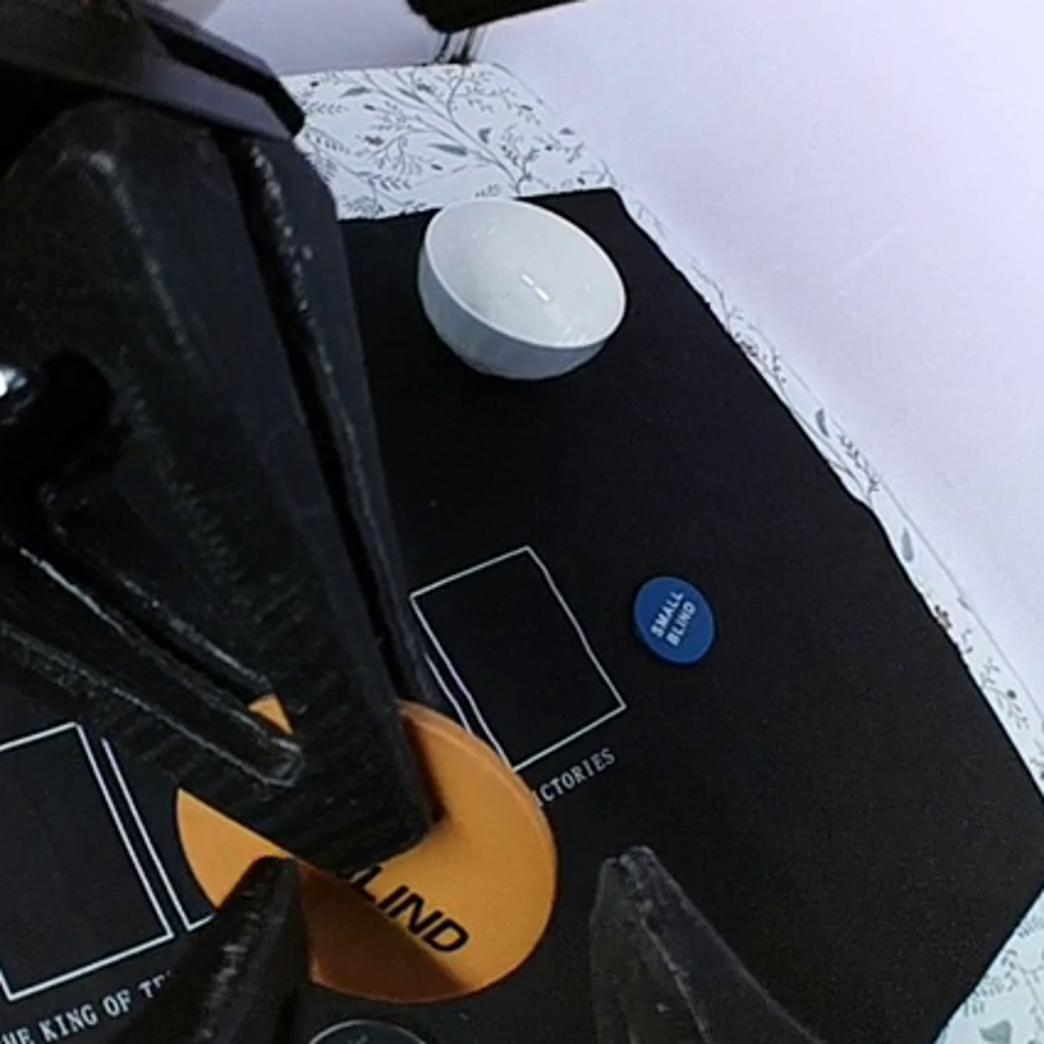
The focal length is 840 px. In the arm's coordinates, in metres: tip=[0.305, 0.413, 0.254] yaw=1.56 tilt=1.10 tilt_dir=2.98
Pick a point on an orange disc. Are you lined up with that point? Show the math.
Orange disc: at (438, 922)
Where the gripper would land, going straight down: (449, 889)
Gap right in the image ≈ -0.001 m
Gap up in the image ≈ -0.004 m
Image right, in the arm's axes = (cos(yaw), sin(yaw)) = (cos(1.56), sin(1.56)) = (0.011, 1.000)
Image up, in the arm's axes = (-sin(yaw), cos(yaw)) = (-1.000, 0.011)
Move = gap right × image right + gap up × image up = -0.001 × (0.011, 1.000) + (-0.004) × (-1.000, 0.011) = (0.004, -0.001) m
New position = tip + move = (0.305, 0.413) + (0.004, -0.001) = (0.309, 0.412) m
Length of the move = √(0.004² + (-0.001)²) = 0.004 m
Lined up (within 0.02 m)? 0.004 < 0.02, so yes
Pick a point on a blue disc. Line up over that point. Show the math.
Blue disc: at (676, 627)
Where the gripper would land, going straight down: (449, 889)
Gap right in the image ≈ 0.194 m
Gap up in the image ≈ 0.165 m
Image right, in the arm's axes = (cos(yaw), sin(yaw)) = (cos(1.56), sin(1.56)) = (0.011, 1.000)
Image up, in the arm's axes = (-sin(yaw), cos(yaw)) = (-1.000, 0.011)
Move = gap right × image right + gap up × image up = 0.194 × (0.011, 1.000) + 0.165 × (-1.000, 0.011) = (-0.163, 0.196) m
New position = tip + move = (0.305, 0.413) + (-0.163, 0.196) = (0.142, 0.609) m
Length of the move = √((-0.163)² + 0.196²) = 0.255 m
Already lined up (within 0.02 m)? 0.255 ≥ 0.02, so no
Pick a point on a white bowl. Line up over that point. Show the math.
White bowl: at (524, 296)
Where the gripper would land, going straight down: (449, 889)
Gap right in the image ≈ 0.114 m
Gap up in the image ≈ 0.360 m
Image right, in the arm's axes = (cos(yaw), sin(yaw)) = (cos(1.56), sin(1.56)) = (0.011, 1.000)
Image up, in the arm's axes = (-sin(yaw), cos(yaw)) = (-1.000, 0.011)
Move = gap right × image right + gap up × image up = 0.114 × (0.011, 1.000) + 0.360 × (-1.000, 0.011) = (-0.359, 0.118) m
New position = tip + move = (0.305, 0.413) + (-0.359, 0.118) = (-0.054, 0.531) m
Length of the move = √((-0.359)² + 0.118²) = 0.378 m
Already lined up (within 0.02 m)? 0.378 ≥ 0.02, so no
